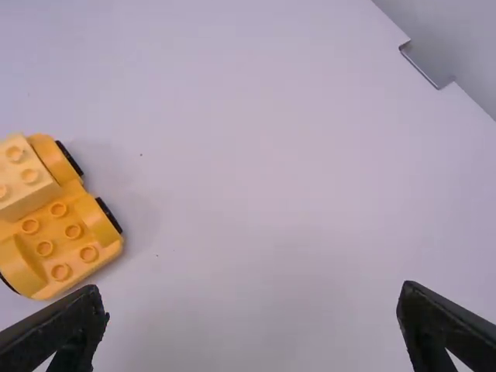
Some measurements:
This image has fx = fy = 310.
The pale block at (22, 177) sideways from the fingers: how far?
Answer:
4.7 inches left
How far is it, along the gripper's heading, from the fingertips to the pale block at (22, 177)?
Answer:
approx. 2.9 inches
